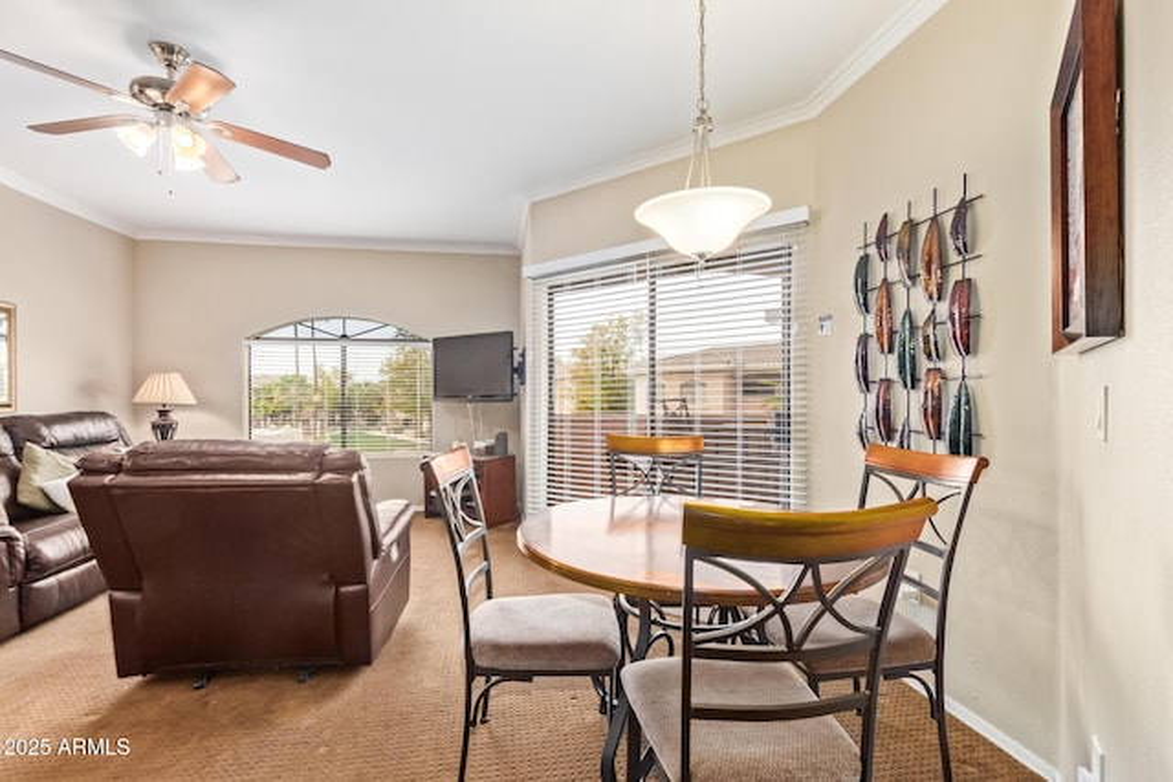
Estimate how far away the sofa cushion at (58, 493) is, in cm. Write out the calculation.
Edges: (70, 473), (70, 513)
Physical span: about 23.6 cm
Span in pixels = 513 - 473 = 40 px
Focal length: about 580 px
Depth = focal length * physical span / span in pixels = 580 * 23.6 / 40 = 342.2 cm
